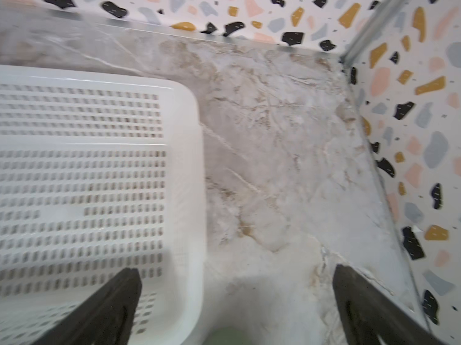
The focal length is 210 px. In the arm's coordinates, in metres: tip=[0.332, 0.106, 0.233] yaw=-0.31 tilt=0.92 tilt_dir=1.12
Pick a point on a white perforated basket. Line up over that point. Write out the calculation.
White perforated basket: pixel (77, 192)
Where the gripper would land: (210, 268)
Error right in the image: about -0.188 m
Error up in the image: about 0.087 m
Image right, in the arm's axes = (cos(yaw), sin(yaw)) = (cos(-0.31), sin(-0.31)) = (0.952, -0.305)
Image up, in the arm's axes = (-sin(yaw), cos(yaw)) = (0.305, 0.952)
Move = error right * image right + error up * image up = -0.188 * (0.952, -0.305) + 0.087 * (0.305, 0.952) = (-0.152, 0.140) m
New position = tip + move = (0.332, 0.106) + (-0.152, 0.140) = (0.180, 0.246) m
Length of the move = sqrt((-0.152)^2 + 0.140^2) = 0.207 m
Already lined up (within 0.02 m)? 0.207 >= 0.02, so no
